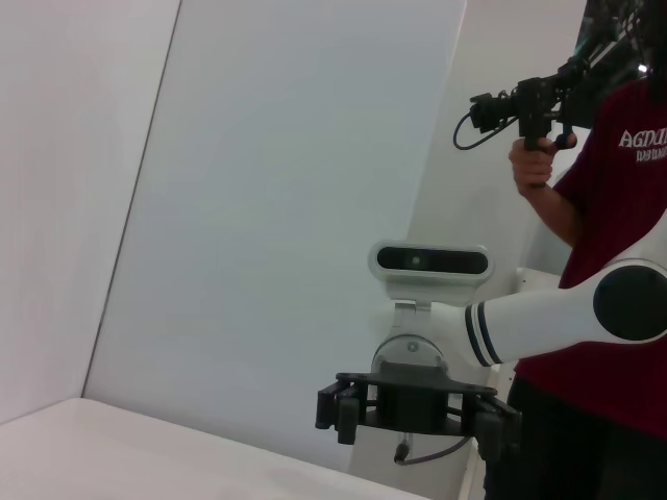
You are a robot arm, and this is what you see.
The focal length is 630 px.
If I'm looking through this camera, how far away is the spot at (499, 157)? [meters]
Around 1.977 m.
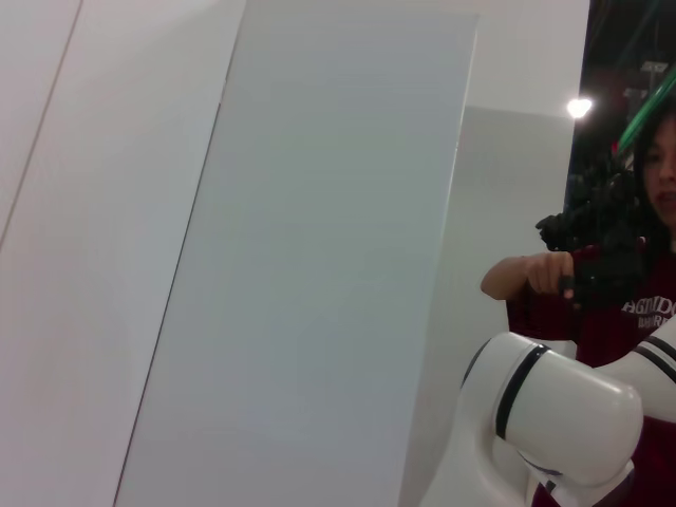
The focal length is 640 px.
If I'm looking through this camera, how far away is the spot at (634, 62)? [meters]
Around 5.304 m.
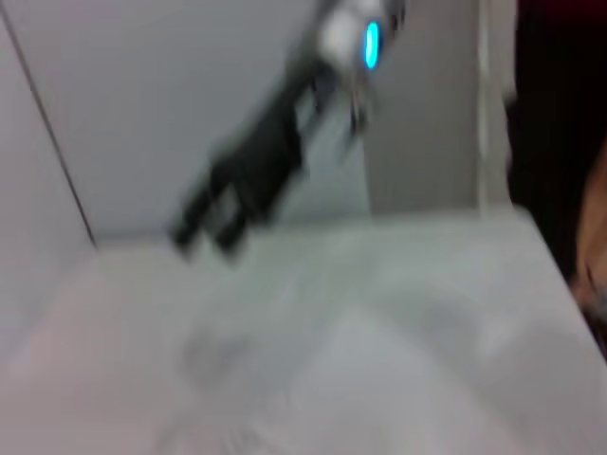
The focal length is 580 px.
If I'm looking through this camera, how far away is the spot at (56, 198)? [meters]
Around 0.718 m.
